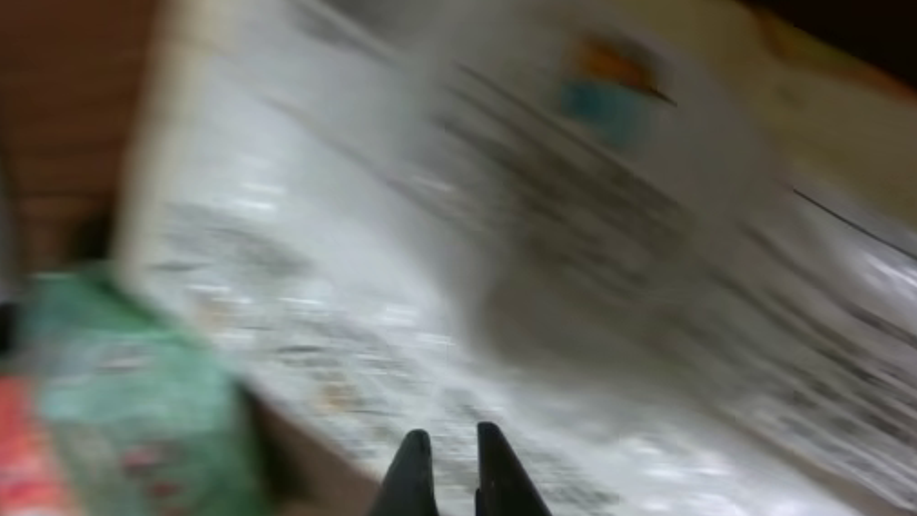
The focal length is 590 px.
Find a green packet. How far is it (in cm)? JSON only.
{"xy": [137, 396], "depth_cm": 16.5}
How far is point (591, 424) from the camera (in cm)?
14.6
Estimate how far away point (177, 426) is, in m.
0.17
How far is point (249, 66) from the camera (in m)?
0.15
